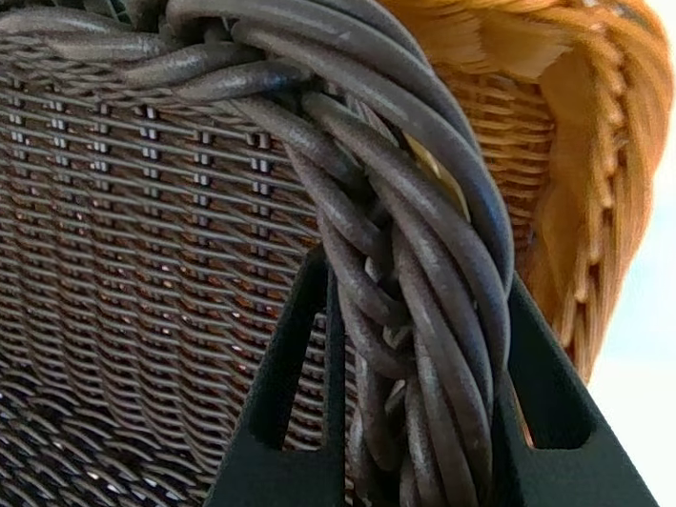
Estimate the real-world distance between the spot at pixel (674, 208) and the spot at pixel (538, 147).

3.3 inches

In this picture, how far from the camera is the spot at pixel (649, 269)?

11.0 inches

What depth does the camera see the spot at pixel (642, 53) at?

5.5 inches

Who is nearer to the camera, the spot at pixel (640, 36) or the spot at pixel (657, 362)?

the spot at pixel (640, 36)

